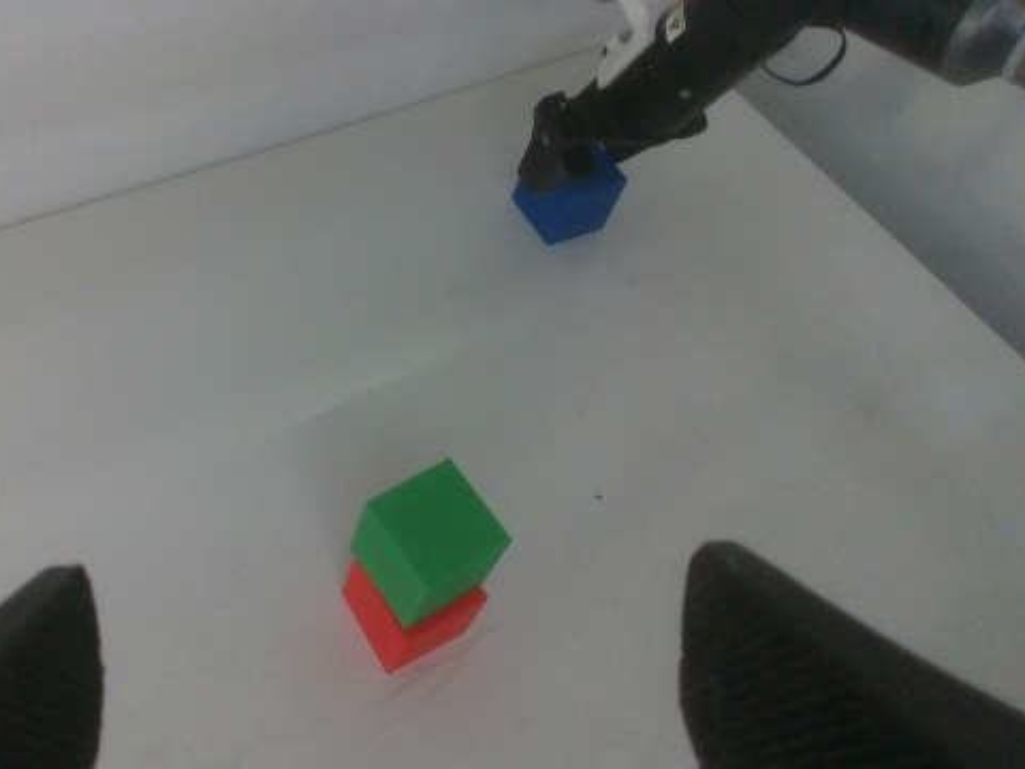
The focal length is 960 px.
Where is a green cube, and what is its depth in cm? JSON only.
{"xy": [432, 541], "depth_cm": 42.2}
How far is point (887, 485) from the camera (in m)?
0.619
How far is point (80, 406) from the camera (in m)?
0.589
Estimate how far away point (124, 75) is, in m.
0.578
